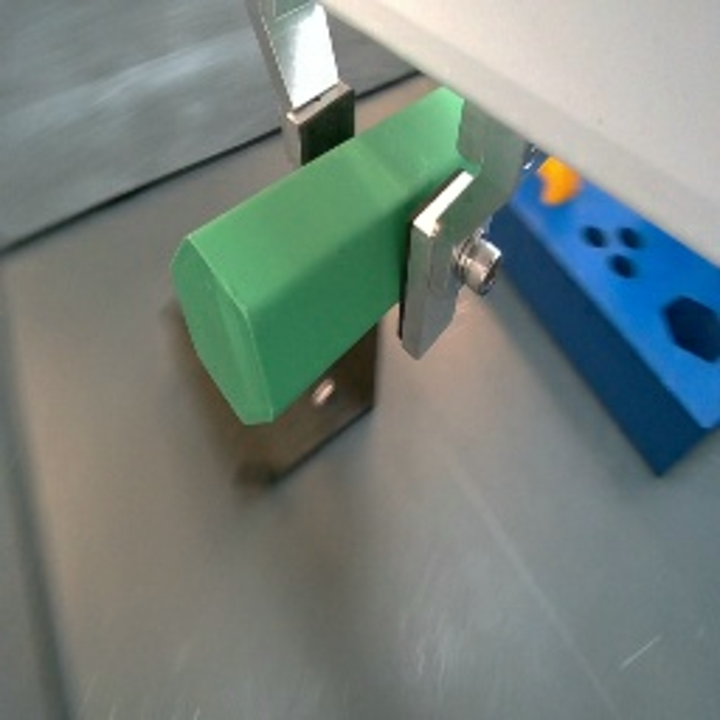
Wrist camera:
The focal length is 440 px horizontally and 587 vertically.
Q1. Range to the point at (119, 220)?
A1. Around 407mm

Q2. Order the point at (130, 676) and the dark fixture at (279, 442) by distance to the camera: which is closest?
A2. The point at (130, 676)

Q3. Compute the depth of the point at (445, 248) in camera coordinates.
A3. Around 120mm

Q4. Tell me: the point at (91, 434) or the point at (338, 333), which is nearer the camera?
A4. The point at (338, 333)

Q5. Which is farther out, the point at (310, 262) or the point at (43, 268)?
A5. The point at (43, 268)

